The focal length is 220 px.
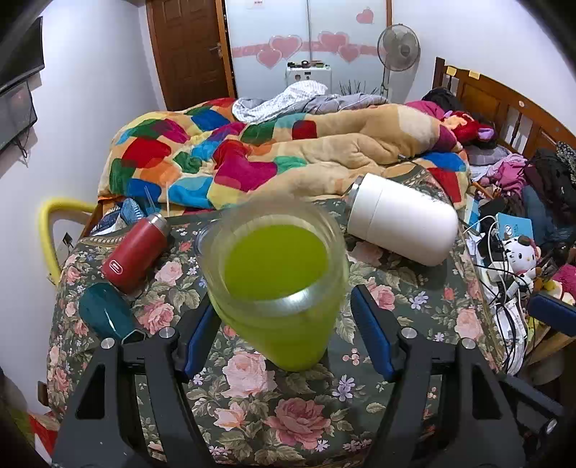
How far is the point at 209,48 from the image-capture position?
1.74 meters

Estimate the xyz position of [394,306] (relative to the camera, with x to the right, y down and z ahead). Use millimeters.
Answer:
(126, 88, 232)

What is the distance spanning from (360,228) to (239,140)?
60.0cm

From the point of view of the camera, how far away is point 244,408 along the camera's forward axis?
0.563 feet

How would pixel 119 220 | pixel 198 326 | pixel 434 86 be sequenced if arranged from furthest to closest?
pixel 434 86
pixel 119 220
pixel 198 326

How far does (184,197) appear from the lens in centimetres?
52.1

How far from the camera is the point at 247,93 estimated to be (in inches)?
69.12

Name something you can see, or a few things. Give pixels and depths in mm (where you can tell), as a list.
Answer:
- teal cup (106,313): 182 mm
- red flask (135,252): 256 mm
- floral tablecloth (288,414): 167 mm
- clear glass (201,237)
- lime-green cup (277,284)
- white flask (399,230): 230 mm

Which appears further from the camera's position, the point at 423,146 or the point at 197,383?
the point at 423,146

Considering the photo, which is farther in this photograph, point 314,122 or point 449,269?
point 314,122

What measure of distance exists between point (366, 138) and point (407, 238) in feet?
1.51

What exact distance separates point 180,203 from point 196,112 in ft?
1.90

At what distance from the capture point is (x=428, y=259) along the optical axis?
0.741 ft

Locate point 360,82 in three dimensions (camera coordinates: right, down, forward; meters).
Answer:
(0.703, -1.449, 1.709)

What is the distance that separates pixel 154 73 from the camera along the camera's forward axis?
1773 millimetres

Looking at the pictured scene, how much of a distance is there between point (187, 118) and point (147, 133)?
0.733 feet

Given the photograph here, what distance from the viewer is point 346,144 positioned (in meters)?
0.58

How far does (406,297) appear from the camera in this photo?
23.6 cm
